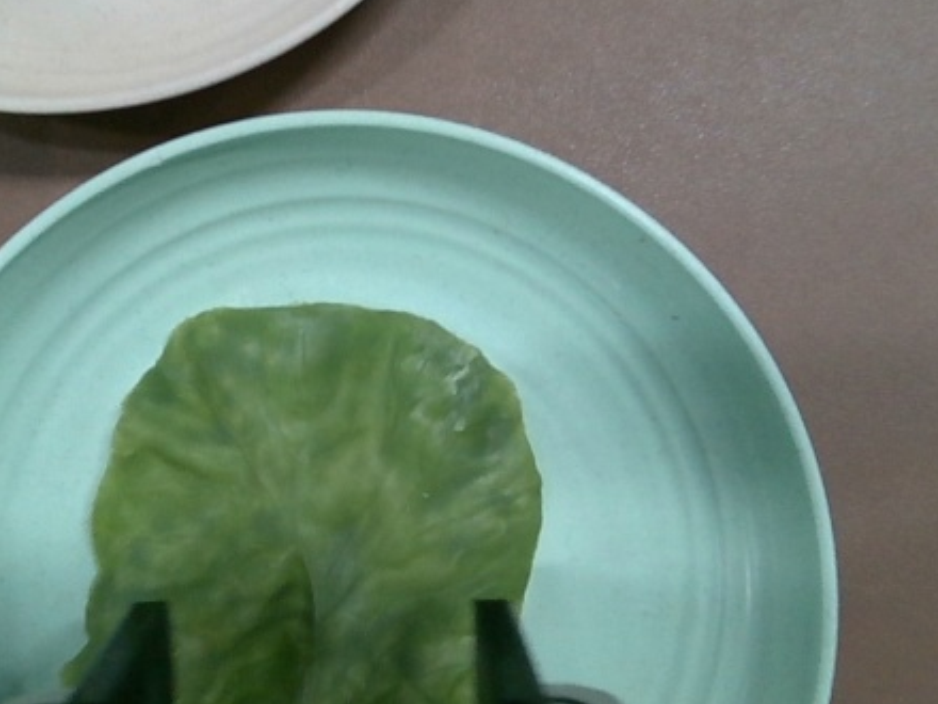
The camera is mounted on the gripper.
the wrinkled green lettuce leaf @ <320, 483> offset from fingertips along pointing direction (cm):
1.0
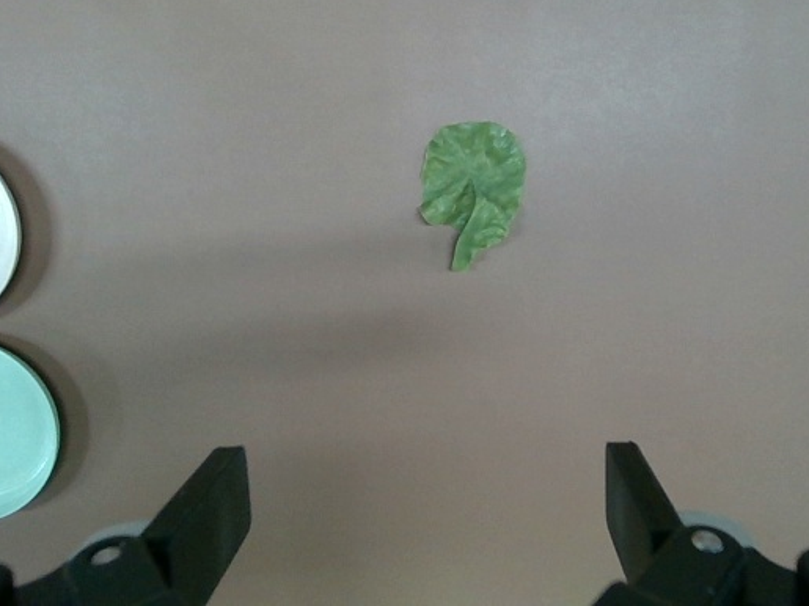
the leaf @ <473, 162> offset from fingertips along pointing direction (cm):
43.2
